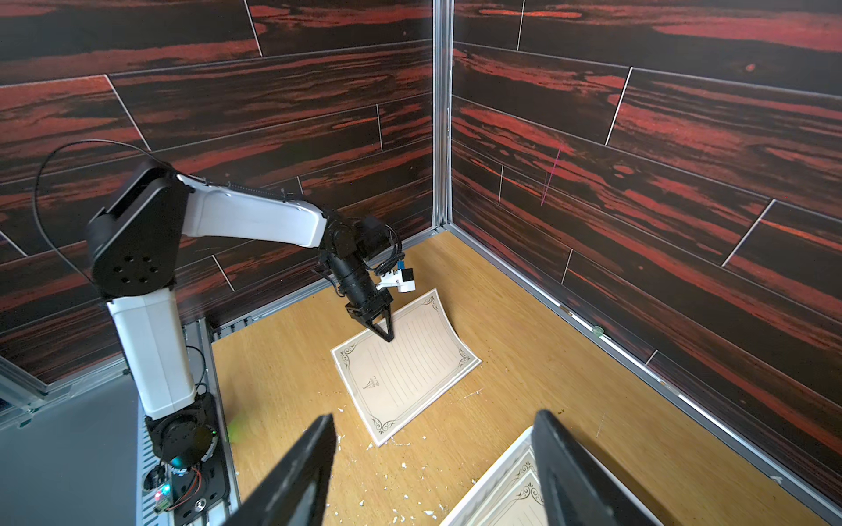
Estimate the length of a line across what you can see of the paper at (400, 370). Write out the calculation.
True size ≈ 25.4 cm
Edge pixels: (353, 399), (457, 336)
Size in the image = √((457 − 353)² + (399 − 336)²) = 122 px
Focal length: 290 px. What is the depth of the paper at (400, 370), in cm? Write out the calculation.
Distance from the camera = focal length × true size ÷ size in the image = 290 × 25.4 ÷ 122 = 60.4 cm
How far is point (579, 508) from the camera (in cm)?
6.8
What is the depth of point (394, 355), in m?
0.648
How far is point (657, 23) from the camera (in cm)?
40.5
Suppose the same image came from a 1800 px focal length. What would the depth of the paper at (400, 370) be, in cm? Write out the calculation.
Distance from the camera = focal length × true size ÷ size in the image = 1800 × 25.4 ÷ 122 = 374.8 cm
